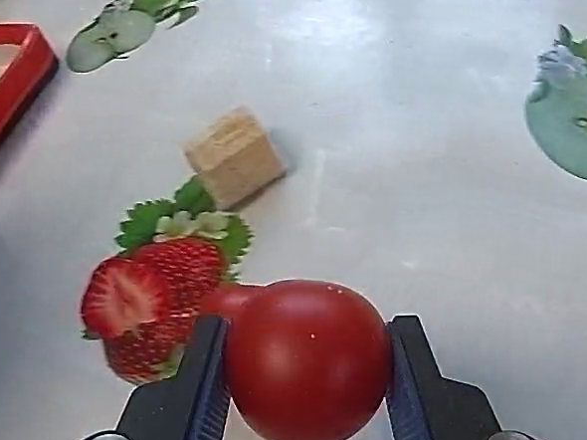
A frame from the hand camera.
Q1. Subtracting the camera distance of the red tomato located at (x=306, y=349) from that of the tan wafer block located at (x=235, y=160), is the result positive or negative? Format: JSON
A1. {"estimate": "positive"}

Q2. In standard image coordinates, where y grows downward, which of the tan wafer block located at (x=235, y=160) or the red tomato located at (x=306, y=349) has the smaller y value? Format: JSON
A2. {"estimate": "the tan wafer block"}

